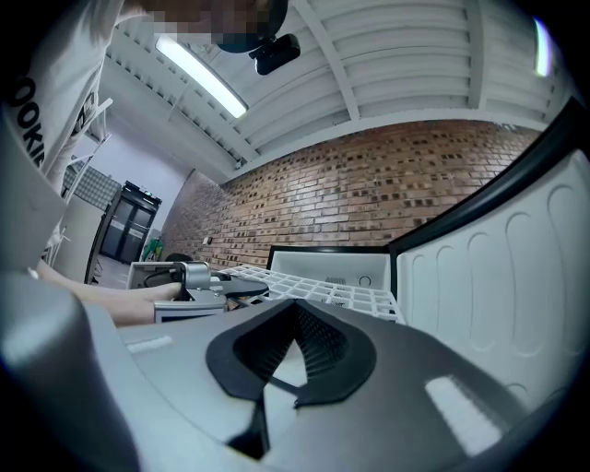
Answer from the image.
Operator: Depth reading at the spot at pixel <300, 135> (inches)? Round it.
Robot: roughly 66in
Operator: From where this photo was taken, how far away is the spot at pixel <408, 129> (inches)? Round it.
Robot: roughly 32in
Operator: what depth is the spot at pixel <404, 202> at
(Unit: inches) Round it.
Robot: roughly 27in
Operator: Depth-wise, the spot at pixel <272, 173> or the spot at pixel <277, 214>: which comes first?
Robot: the spot at pixel <277, 214>
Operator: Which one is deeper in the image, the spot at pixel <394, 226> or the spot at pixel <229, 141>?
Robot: the spot at pixel <229, 141>
